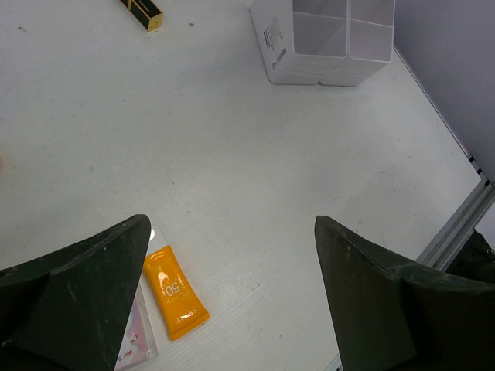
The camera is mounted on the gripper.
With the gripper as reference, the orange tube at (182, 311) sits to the left.
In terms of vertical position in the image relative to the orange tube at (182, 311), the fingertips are further up.
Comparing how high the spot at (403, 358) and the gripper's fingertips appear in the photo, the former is lower.
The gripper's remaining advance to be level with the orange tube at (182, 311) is 17 mm.
